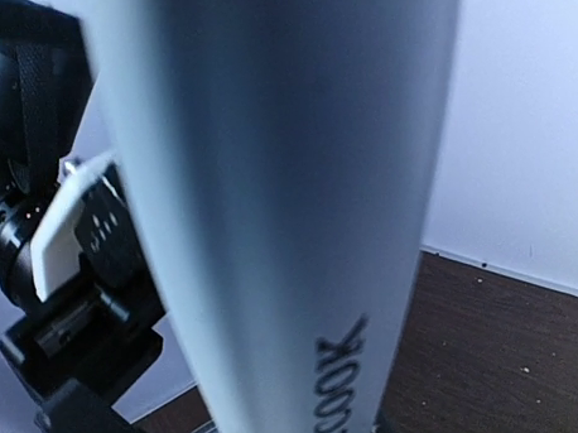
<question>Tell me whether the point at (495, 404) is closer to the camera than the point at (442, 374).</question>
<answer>yes</answer>
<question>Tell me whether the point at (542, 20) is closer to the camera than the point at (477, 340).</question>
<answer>yes</answer>
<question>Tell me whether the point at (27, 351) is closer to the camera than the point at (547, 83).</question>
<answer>yes</answer>
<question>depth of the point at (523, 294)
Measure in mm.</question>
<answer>Close to 603 millimetres.</answer>
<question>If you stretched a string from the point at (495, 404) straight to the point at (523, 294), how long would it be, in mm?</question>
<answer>About 225 millimetres.</answer>
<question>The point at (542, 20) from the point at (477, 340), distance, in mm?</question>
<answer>Estimated: 452 millimetres.</answer>
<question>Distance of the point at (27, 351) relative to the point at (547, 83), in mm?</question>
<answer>roughly 626 millimetres</answer>
